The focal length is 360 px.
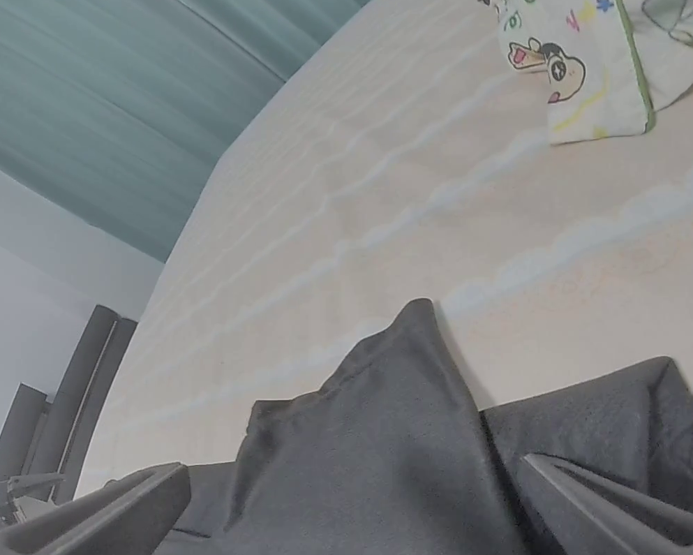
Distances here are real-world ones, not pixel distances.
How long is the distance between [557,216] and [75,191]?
2533 mm

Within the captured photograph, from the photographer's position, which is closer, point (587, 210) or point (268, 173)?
point (587, 210)

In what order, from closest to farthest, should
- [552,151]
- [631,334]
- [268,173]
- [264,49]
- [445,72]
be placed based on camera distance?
[631,334], [552,151], [445,72], [268,173], [264,49]

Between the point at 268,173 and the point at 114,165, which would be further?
the point at 114,165

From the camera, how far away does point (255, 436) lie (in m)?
0.191

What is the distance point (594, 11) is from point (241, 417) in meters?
0.321

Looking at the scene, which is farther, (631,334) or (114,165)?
(114,165)

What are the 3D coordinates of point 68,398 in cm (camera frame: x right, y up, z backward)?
(-157.5, -67.8, -166.7)

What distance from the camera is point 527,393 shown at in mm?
114

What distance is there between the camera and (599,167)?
5.31 inches

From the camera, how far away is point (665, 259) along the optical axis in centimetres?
9.9

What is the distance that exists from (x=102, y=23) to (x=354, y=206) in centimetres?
176.2

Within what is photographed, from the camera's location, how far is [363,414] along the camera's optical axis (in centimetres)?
14.9

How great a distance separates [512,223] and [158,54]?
1.785 metres

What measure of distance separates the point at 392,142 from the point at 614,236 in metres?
0.207

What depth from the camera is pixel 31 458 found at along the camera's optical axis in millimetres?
1422

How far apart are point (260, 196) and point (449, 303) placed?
16.91 inches

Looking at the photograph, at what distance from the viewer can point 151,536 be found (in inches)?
2.63

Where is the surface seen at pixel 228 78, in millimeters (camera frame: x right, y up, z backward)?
(-526, 893, -1462)

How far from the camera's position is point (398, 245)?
21.5 cm

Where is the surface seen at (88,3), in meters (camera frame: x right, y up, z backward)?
(-1.095, 1.175, -1.110)

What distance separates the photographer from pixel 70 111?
1.490 m

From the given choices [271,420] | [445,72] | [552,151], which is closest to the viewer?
[552,151]
